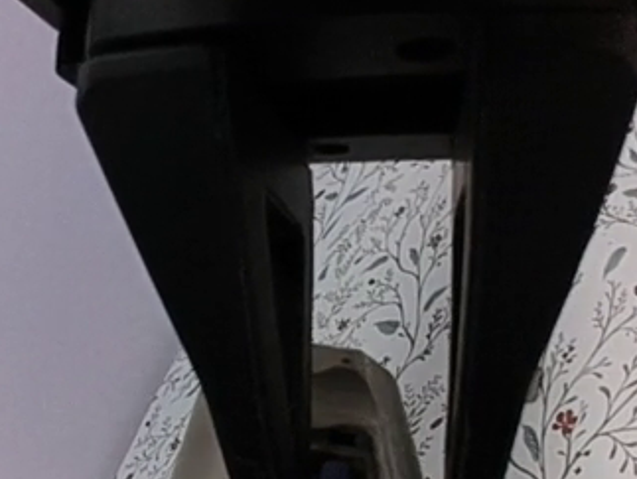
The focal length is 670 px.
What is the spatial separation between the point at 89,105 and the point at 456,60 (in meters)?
0.05

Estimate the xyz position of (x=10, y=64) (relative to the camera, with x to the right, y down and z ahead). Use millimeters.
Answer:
(-396, -235, 795)

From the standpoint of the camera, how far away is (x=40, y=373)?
2.224ft

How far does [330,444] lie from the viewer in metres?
0.12

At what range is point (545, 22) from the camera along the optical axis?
0.238 ft

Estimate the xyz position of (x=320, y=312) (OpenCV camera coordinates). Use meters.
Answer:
(0.002, 0.067, 0.618)

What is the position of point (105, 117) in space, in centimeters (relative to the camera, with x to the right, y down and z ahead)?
(-2.6, -1.5, 8.0)

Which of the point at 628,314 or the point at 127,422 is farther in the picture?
the point at 127,422

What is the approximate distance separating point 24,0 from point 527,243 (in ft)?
0.26

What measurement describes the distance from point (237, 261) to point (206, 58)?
0.99 inches

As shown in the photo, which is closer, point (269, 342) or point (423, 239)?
point (269, 342)

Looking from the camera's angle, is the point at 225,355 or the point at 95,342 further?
the point at 95,342

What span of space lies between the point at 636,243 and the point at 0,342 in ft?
2.00

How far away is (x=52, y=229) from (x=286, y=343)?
73.4 centimetres

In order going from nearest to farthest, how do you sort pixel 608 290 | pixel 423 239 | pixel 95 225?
pixel 608 290 < pixel 423 239 < pixel 95 225

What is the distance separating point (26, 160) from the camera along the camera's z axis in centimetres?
76.3

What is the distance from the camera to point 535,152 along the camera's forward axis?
75mm

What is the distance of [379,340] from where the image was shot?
52.0 centimetres

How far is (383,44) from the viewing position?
0.270 feet

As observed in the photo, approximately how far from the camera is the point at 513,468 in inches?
13.42

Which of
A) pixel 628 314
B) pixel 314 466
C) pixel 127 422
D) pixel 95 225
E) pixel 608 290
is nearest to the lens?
pixel 314 466

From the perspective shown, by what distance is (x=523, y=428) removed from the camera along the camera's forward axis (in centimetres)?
35.6

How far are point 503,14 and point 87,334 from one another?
29.10 inches
